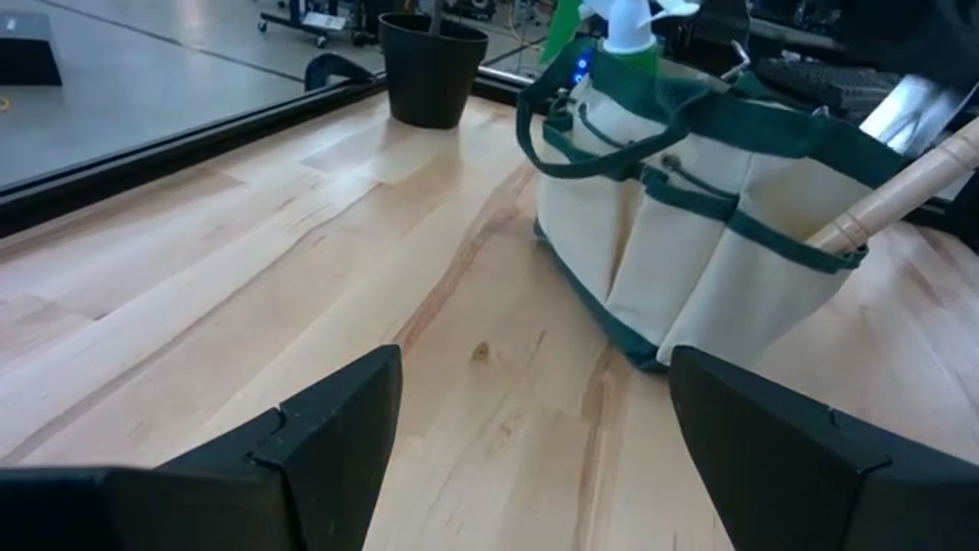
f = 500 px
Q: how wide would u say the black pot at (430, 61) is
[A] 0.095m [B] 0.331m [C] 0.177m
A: A
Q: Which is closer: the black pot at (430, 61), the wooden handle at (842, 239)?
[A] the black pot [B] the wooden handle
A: B
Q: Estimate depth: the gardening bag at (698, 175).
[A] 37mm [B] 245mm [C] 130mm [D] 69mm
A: B
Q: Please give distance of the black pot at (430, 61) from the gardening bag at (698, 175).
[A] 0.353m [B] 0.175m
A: A
